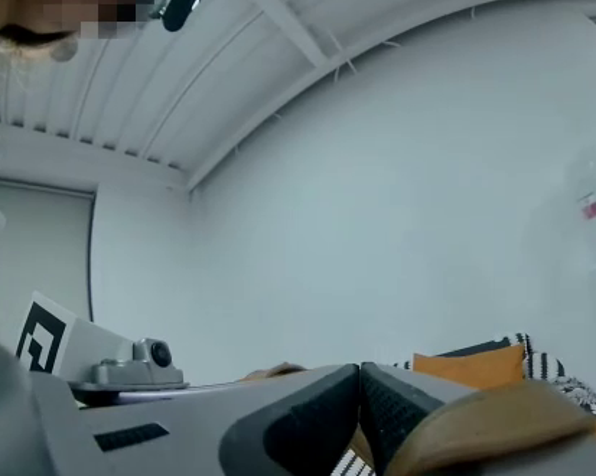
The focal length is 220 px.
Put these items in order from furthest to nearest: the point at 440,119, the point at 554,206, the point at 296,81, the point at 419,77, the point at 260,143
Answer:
1. the point at 260,143
2. the point at 296,81
3. the point at 419,77
4. the point at 440,119
5. the point at 554,206

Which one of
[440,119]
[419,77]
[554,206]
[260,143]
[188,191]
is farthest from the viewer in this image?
[188,191]

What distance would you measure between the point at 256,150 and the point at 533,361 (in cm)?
263.5

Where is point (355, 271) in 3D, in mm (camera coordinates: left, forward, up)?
(-359, 1335, -215)

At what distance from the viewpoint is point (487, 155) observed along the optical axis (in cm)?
90.5

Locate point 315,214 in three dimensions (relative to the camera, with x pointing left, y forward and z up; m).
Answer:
(-0.122, 1.605, 0.174)

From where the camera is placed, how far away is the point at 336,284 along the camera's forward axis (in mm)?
1406

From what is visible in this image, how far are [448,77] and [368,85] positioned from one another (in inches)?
23.95

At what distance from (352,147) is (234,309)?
174.8cm

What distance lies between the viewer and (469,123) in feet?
3.230

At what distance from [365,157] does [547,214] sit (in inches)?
46.05

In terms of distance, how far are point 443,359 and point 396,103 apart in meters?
1.655

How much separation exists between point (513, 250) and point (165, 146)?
3.102 meters

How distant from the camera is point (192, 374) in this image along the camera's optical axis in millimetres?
1929

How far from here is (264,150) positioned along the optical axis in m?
2.113

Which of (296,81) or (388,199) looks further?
(296,81)

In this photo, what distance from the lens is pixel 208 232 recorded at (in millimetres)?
2542

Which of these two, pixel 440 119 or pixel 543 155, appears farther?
pixel 440 119

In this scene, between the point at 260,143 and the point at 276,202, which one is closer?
the point at 276,202

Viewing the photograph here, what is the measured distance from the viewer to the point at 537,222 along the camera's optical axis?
2.272 feet

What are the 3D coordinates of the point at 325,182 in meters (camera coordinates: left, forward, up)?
(-0.191, 1.592, 0.410)

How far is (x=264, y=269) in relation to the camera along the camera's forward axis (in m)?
1.860

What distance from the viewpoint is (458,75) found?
1.050 m
